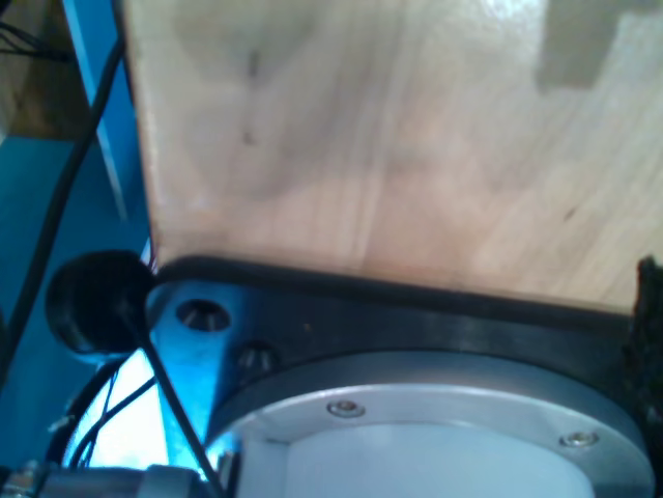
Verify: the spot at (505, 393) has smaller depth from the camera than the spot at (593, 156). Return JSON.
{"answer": false}
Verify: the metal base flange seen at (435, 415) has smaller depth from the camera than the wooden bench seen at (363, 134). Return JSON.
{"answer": false}
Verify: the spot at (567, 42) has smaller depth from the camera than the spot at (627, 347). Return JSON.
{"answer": true}
